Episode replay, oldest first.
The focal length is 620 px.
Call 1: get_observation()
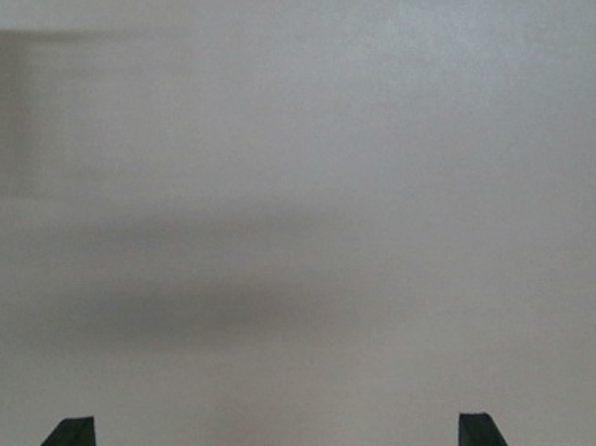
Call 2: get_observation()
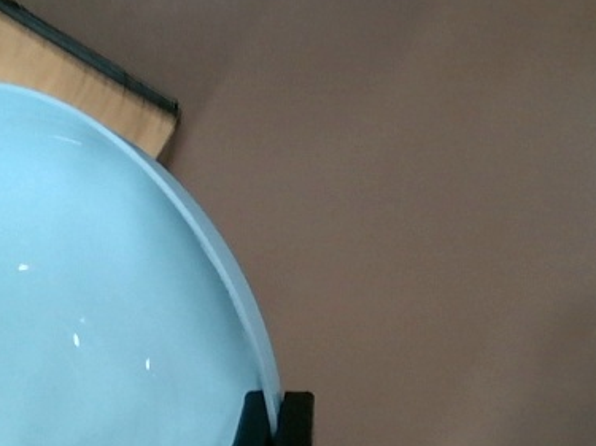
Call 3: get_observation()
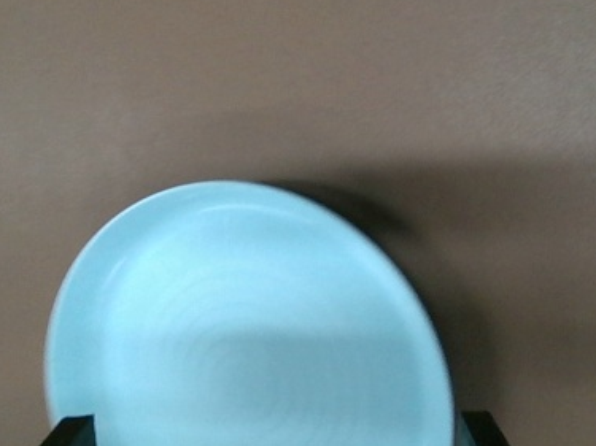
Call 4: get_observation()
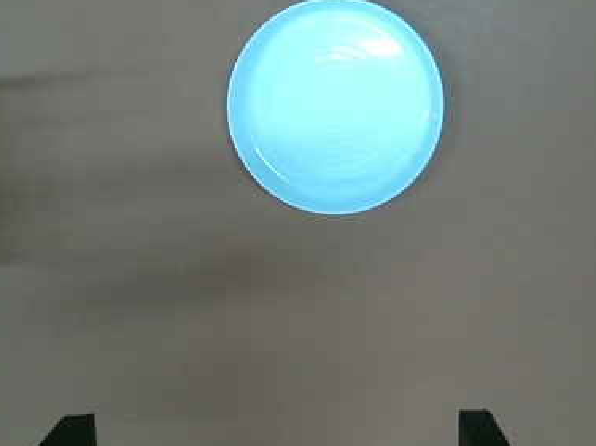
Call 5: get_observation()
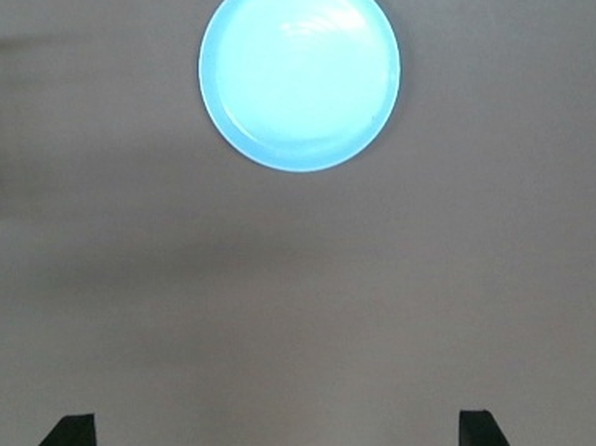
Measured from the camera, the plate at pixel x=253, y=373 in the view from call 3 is 279 millimetres away.
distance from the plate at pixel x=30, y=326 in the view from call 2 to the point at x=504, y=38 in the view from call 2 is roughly 502 millimetres
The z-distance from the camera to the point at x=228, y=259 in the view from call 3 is 275 millimetres.
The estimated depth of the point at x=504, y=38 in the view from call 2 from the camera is 563 millimetres.
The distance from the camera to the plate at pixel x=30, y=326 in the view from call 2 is 199 millimetres.
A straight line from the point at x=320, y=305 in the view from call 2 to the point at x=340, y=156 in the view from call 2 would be 143 millimetres long.
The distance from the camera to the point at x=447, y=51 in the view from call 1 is 608 millimetres.
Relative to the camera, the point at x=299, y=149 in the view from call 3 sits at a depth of 264 millimetres.
